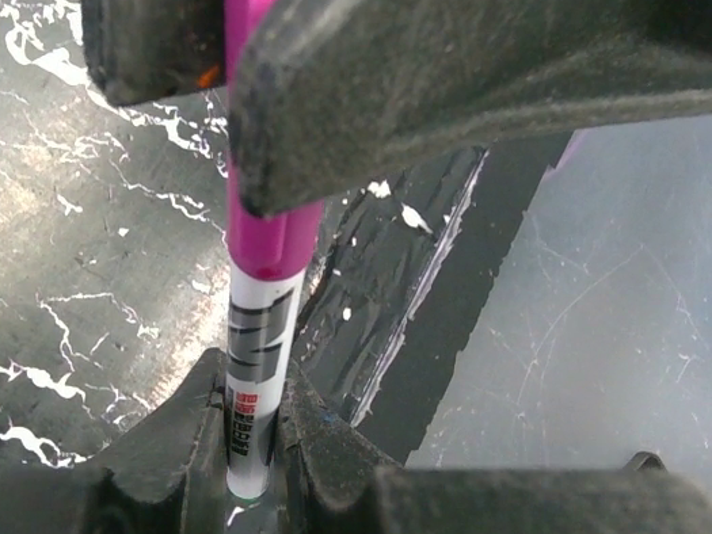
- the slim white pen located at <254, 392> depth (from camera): 10.3 centimeters.
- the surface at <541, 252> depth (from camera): 50.0 centimeters.
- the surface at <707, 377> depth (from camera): 58.4 centimeters.
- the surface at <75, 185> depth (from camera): 32.6 centimeters.
